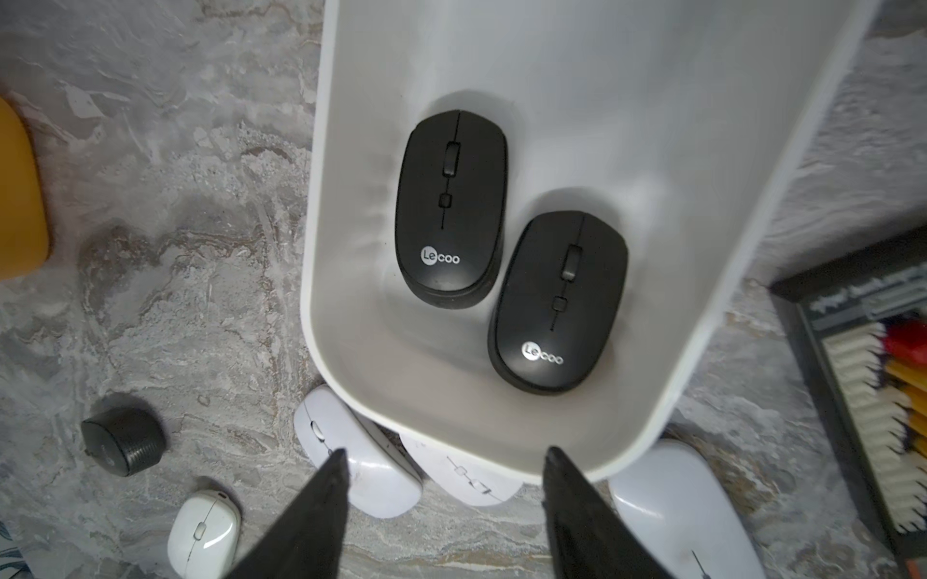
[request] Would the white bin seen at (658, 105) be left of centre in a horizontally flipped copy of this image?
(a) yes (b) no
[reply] (a) yes
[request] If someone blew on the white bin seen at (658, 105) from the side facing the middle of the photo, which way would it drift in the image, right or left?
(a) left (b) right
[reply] (b) right
